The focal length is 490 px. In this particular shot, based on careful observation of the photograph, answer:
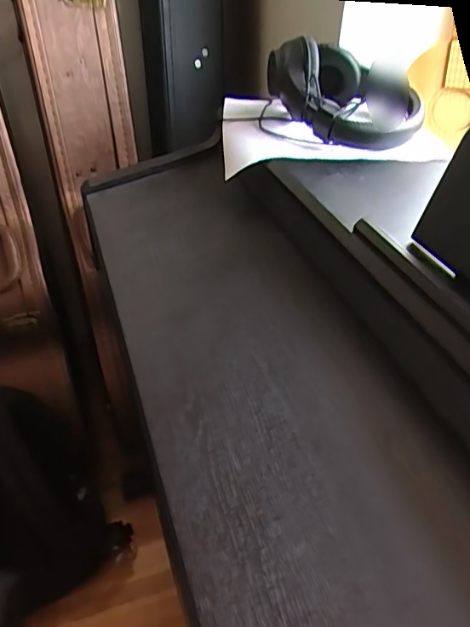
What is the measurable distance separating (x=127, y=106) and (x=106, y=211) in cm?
47.0

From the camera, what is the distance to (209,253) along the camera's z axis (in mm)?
535

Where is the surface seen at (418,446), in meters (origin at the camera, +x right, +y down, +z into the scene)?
(0.123, 0.089, 0.328)

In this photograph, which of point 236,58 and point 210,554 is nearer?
point 210,554

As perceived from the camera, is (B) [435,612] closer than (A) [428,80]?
Yes

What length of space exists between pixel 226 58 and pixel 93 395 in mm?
764

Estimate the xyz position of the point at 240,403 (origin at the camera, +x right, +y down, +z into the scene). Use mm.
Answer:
(4, 69, 375)

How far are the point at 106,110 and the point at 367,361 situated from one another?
89.5cm

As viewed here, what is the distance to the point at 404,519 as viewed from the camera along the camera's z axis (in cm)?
29.6

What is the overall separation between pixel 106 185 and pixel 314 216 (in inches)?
12.84

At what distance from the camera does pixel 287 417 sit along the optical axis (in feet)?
1.18

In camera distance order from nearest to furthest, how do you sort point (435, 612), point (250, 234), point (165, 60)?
point (435, 612)
point (250, 234)
point (165, 60)

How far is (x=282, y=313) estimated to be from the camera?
1.469ft

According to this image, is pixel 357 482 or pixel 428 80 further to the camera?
pixel 428 80

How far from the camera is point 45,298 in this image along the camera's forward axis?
88.8 cm

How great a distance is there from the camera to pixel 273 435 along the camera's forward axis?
1.148 feet

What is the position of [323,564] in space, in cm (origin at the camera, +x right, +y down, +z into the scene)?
(5.1, 14.5, 28.3)

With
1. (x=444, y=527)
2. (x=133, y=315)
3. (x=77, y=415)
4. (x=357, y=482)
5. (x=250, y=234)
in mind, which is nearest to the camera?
(x=444, y=527)

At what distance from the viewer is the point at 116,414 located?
3.475ft

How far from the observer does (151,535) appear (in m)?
1.05

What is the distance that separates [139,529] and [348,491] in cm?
89.2

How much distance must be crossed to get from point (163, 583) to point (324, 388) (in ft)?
2.60

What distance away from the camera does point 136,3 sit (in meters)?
1.06
